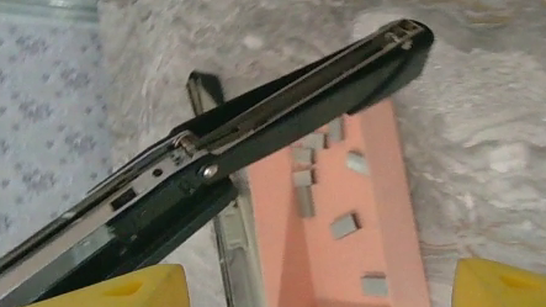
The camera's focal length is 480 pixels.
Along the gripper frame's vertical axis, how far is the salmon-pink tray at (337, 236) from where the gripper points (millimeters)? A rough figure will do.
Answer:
174 down
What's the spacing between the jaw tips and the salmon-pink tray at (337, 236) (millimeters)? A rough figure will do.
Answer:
280
